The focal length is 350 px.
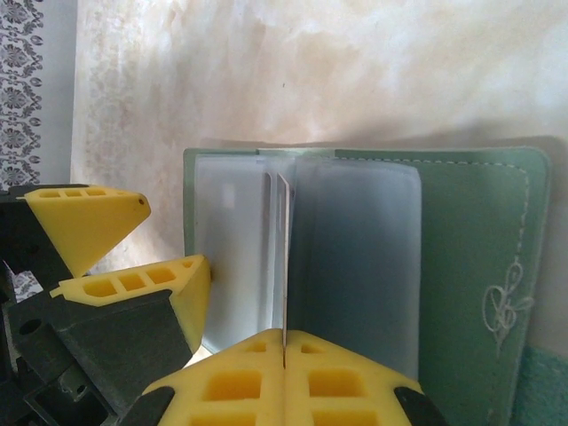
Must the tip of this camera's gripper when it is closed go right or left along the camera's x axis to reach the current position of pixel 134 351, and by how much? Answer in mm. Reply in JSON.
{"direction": "left", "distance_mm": 54}

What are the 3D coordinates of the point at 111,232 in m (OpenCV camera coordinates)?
(-0.106, 0.010, 0.214)

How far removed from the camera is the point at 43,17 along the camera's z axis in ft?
1.67

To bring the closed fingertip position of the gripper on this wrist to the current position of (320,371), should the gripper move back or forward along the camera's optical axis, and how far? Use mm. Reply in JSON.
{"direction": "back", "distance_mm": 23}

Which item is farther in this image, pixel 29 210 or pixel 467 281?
pixel 29 210

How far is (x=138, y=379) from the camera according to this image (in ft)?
0.43

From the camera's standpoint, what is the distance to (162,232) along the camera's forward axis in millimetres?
239

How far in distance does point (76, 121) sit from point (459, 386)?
0.56m

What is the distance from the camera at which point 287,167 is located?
12.7cm

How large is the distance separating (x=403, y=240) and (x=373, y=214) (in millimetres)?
12

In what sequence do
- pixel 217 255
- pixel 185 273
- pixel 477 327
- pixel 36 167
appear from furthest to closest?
pixel 36 167
pixel 217 255
pixel 185 273
pixel 477 327

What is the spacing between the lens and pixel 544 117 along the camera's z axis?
0.07 m

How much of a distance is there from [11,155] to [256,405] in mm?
642

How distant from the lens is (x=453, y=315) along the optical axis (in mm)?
88

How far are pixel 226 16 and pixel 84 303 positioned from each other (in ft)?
0.48

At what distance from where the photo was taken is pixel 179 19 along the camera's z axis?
216 millimetres

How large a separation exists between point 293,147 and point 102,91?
32.7 centimetres

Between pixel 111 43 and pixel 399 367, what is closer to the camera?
pixel 399 367

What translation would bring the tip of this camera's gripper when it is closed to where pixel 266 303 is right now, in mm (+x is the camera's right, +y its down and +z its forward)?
(-8, -1, 44)

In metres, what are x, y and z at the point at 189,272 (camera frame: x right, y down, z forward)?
(-0.040, 0.023, 0.146)

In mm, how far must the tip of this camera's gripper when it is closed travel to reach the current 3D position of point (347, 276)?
29

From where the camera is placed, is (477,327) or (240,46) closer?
(477,327)

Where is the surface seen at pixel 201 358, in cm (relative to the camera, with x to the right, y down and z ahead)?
(-4.7, 8.0, 19.6)

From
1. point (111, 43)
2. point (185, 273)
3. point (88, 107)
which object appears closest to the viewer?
point (185, 273)

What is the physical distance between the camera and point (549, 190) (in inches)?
2.85

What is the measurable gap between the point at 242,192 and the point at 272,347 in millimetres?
80

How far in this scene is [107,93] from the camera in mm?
355
